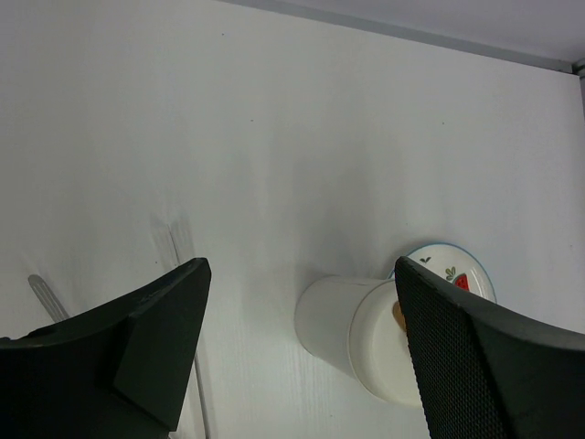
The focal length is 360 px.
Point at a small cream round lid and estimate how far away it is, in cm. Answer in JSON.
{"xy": [378, 345], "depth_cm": 28.6}
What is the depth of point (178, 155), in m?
0.405
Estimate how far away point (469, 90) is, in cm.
57.4
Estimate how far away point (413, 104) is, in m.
0.531
